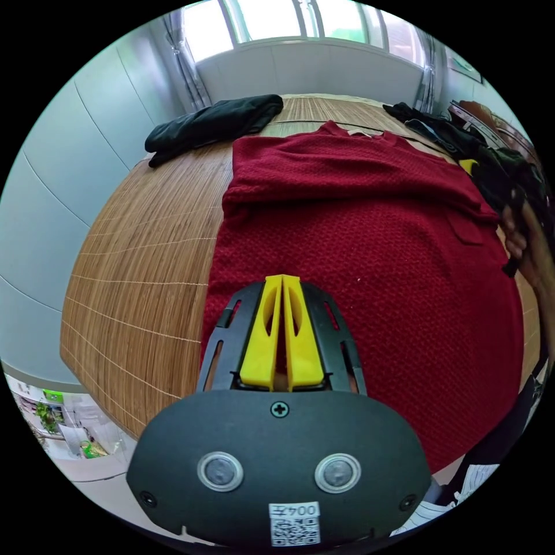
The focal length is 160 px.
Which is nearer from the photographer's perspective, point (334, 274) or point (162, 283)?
point (334, 274)

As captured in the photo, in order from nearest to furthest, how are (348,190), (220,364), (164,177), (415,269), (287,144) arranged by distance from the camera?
(220,364) → (415,269) → (348,190) → (287,144) → (164,177)

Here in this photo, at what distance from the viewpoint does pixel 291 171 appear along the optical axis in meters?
0.191

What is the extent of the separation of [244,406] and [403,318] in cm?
15.3

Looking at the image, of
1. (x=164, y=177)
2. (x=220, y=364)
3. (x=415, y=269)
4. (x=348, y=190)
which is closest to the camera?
(x=220, y=364)

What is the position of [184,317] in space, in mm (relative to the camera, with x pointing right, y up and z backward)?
(-112, -40, -167)

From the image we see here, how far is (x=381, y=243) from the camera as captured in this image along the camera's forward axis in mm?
158

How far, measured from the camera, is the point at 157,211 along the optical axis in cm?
25.6

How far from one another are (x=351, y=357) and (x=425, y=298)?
0.134 m

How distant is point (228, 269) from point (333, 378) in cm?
14.3

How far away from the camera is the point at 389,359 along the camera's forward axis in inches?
4.59

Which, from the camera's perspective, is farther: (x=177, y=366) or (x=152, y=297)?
(x=152, y=297)

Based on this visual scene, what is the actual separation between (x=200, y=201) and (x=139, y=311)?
0.202 metres

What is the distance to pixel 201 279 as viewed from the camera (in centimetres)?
18.2

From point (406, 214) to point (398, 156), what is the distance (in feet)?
0.562

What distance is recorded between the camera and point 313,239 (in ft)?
0.568

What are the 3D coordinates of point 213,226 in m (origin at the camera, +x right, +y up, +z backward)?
(-0.097, 0.079, -0.212)

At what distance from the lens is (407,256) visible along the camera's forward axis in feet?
0.491

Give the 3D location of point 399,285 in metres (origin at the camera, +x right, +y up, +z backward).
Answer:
(0.120, -0.004, -0.140)

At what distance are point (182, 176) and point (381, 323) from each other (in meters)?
0.465

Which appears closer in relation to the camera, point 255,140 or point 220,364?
point 220,364

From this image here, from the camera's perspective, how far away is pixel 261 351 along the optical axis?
7.2cm

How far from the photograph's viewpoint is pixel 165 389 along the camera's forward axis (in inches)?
5.35
